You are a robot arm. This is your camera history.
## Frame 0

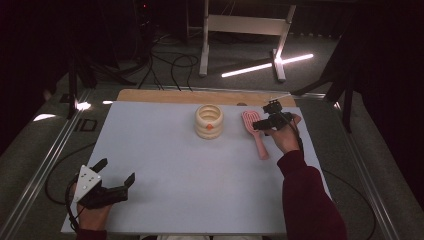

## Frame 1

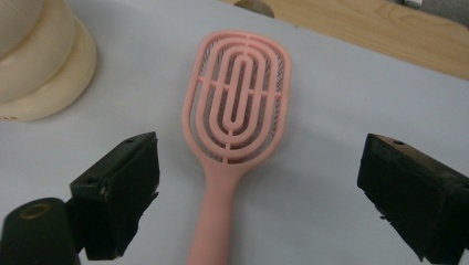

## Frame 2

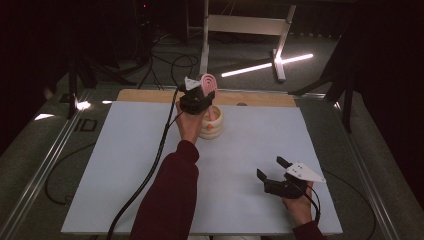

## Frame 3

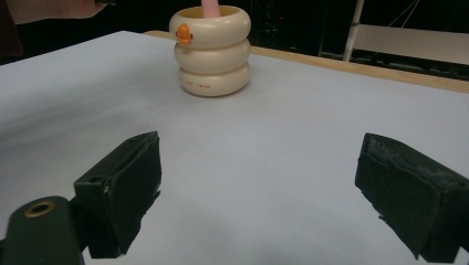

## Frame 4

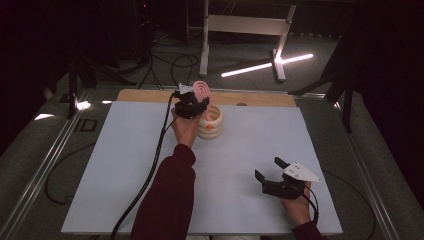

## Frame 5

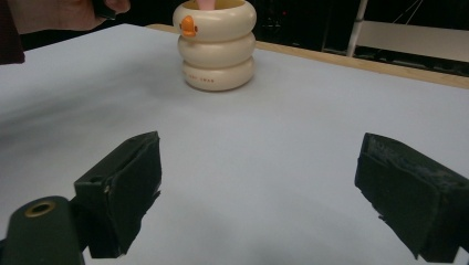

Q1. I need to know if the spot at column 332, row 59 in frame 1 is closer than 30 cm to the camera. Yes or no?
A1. Yes.

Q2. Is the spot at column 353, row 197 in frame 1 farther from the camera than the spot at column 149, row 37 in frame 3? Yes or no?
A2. No.

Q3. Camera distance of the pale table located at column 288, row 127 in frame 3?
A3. Roughly 27 cm.

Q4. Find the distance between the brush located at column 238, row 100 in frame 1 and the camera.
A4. Roughly 18 cm.

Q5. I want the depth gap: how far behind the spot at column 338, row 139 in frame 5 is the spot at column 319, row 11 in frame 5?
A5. Roughly 133 cm.

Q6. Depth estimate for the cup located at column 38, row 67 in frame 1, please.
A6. Roughly 15 cm.

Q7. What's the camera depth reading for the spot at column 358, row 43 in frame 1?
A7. Roughly 26 cm.

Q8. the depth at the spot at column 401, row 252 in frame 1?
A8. Roughly 18 cm.

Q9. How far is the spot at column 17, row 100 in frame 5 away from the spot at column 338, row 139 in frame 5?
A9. Roughly 41 cm.

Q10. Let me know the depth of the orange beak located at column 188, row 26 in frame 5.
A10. Roughly 27 cm.

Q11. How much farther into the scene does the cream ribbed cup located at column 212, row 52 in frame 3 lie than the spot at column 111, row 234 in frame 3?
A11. Roughly 22 cm.

